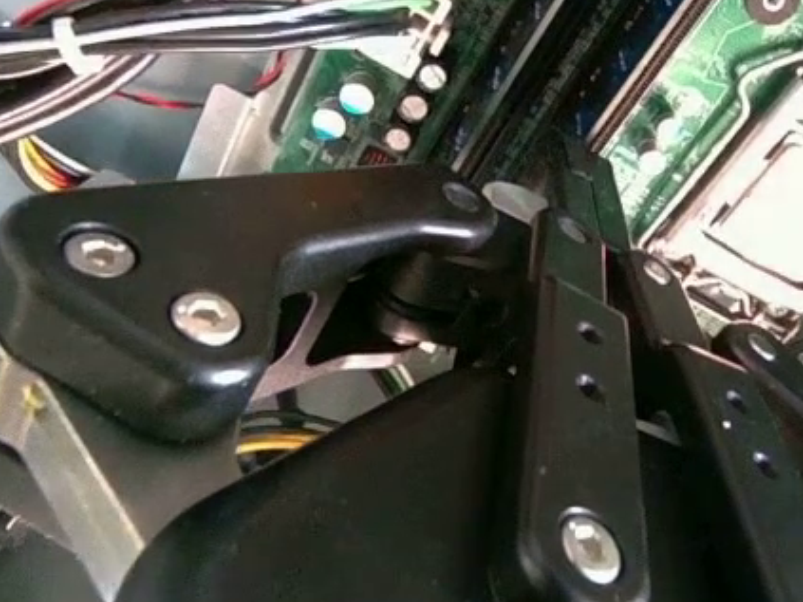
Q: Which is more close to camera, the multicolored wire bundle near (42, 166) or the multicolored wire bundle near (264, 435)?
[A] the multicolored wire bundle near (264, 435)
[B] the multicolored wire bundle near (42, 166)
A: [B] the multicolored wire bundle near (42, 166)
